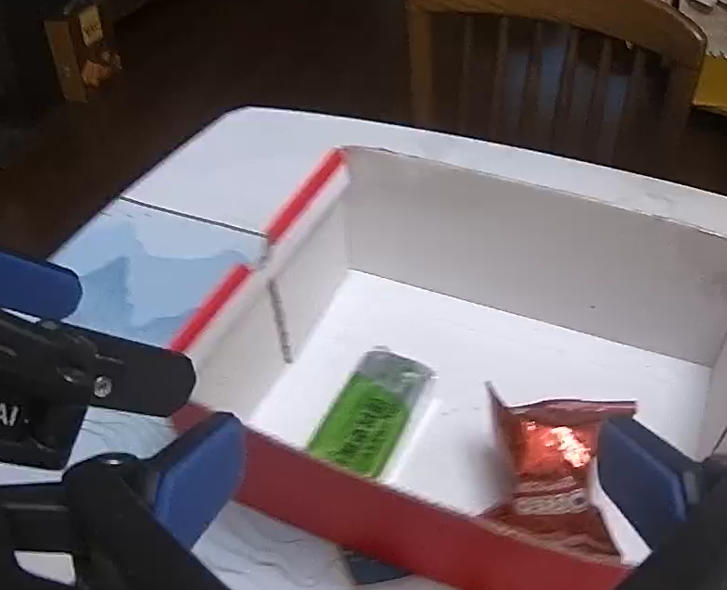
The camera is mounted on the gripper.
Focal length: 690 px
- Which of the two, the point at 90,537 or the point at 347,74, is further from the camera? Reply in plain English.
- As for the point at 90,537 and the point at 347,74, the farther away is the point at 347,74.
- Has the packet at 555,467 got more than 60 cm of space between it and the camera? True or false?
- False.
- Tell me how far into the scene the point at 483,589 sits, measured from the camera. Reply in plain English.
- The point at 483,589 sits 32.8 cm from the camera.
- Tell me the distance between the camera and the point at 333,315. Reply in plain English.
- The range from the camera to the point at 333,315 is 49.1 cm.
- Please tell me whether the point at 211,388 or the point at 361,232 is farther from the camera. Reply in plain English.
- In terms of distance to the camera, between the point at 211,388 and the point at 361,232 the larger belongs to the point at 361,232.
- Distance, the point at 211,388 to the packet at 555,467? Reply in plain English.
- The distance from the point at 211,388 to the packet at 555,467 is 18.8 cm.
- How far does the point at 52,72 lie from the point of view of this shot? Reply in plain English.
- The point at 52,72 has a depth from the camera of 222.0 cm.
